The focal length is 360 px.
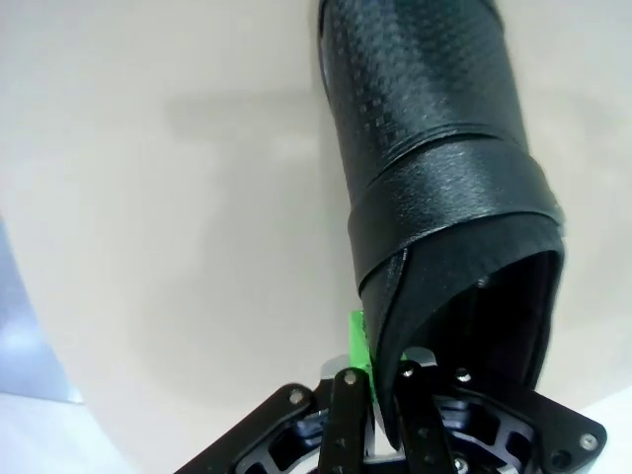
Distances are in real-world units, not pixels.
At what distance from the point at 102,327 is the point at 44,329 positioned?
55mm

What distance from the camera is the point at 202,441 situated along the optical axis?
240 millimetres

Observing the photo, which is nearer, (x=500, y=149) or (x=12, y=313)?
(x=500, y=149)

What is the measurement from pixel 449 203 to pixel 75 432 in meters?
2.240

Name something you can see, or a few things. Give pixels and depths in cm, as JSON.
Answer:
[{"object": "shoe", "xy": [434, 197], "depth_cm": 8.9}]

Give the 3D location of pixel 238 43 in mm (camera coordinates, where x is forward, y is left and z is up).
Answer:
(146, 37, 92)

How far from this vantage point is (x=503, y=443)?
0.082 metres

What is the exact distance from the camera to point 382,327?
0.312 feet

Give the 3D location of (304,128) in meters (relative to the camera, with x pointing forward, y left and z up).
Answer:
(0.164, 0.006, 0.054)

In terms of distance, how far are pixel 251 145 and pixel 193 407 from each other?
0.599ft

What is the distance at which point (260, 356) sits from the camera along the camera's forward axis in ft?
0.694

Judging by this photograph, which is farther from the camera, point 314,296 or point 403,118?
point 314,296

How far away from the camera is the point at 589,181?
186mm

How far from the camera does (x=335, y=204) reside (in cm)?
18.0

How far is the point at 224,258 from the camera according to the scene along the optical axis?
186mm

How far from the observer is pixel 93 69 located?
0.142 meters

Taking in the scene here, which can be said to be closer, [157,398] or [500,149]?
[500,149]

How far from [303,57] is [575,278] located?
23.3 centimetres
